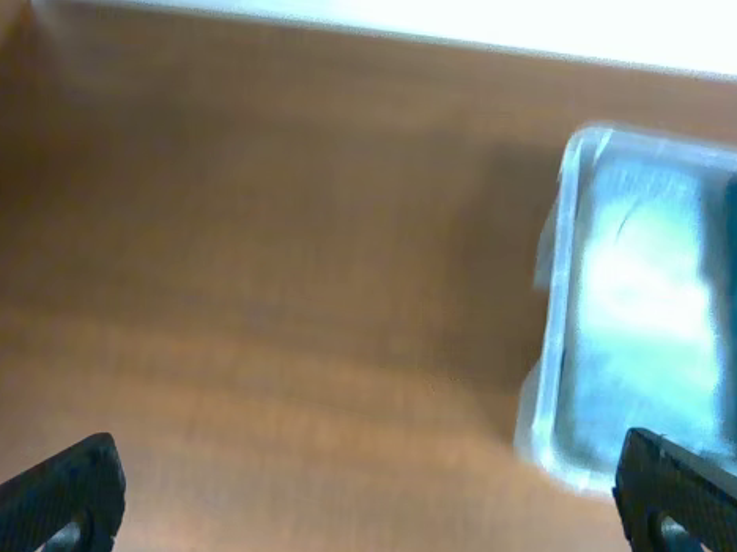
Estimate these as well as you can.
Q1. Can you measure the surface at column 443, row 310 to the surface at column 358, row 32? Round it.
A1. 38 centimetres.

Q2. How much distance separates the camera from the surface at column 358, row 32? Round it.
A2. 65 centimetres.

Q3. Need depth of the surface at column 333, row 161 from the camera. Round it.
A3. 57 centimetres.

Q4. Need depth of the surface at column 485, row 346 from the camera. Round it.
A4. 48 centimetres.

